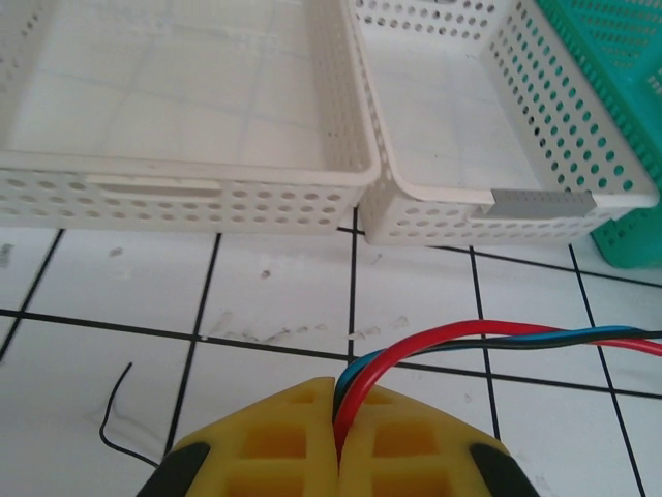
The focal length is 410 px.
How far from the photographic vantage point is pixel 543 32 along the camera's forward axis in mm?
392

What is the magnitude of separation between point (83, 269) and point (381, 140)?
206mm

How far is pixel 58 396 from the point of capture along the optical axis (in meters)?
0.220

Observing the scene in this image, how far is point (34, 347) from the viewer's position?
0.753 ft

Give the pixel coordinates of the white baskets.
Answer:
(207, 192)

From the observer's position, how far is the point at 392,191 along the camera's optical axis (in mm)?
253

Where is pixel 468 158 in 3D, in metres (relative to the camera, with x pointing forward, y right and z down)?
(0.387, 0.132, -0.087)

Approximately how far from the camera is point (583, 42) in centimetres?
34.2

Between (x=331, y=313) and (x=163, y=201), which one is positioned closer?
(x=163, y=201)

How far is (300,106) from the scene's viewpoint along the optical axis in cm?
37.2

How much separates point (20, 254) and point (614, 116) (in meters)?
0.443

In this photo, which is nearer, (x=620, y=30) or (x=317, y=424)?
(x=317, y=424)

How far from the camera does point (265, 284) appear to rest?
0.920ft

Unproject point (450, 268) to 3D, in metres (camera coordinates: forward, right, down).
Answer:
(0.322, 0.095, 0.014)

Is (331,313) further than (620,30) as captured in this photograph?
No

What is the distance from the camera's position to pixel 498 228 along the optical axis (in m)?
0.306

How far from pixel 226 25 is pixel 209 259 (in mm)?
266

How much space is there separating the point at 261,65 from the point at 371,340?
0.911 ft
